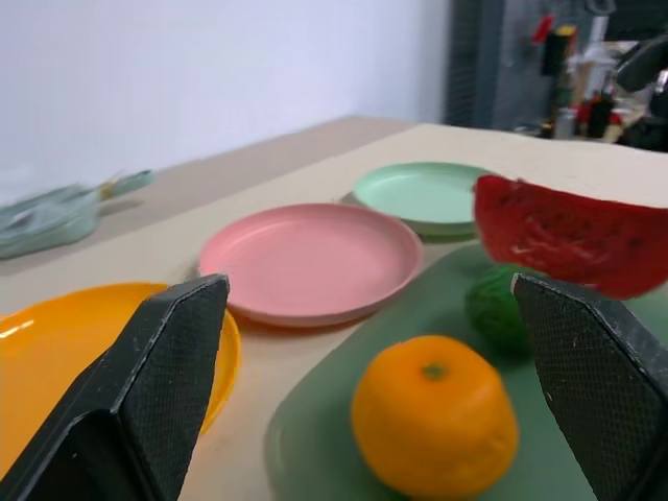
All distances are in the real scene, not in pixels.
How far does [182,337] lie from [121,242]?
1.397 ft

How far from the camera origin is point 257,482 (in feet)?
0.639

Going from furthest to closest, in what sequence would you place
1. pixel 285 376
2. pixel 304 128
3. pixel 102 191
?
pixel 304 128 → pixel 102 191 → pixel 285 376

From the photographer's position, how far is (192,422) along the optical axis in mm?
77

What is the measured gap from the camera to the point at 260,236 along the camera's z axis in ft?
1.414

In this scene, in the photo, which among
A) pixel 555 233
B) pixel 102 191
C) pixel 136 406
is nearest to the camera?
pixel 136 406

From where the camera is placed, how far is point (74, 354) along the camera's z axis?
285 millimetres

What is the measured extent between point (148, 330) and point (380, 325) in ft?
0.784

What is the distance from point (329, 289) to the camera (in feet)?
1.105

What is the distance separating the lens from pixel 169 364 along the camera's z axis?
6.9 cm

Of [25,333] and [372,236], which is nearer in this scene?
[25,333]

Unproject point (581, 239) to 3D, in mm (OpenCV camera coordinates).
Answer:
(182, -9, 301)

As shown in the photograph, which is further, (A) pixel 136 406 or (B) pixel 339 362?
(B) pixel 339 362

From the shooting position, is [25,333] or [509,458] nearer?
[509,458]

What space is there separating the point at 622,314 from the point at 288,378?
0.211 metres

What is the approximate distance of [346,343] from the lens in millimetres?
281

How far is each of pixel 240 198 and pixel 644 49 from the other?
43.2cm

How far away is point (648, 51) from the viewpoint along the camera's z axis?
0.814ft

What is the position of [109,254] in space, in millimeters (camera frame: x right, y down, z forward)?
(-235, 2, 426)

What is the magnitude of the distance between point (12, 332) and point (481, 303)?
32.9cm

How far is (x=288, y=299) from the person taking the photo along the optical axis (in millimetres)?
329

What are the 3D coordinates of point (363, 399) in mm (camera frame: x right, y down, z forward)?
(13, 67, 186)

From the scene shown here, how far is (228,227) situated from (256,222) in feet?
0.114
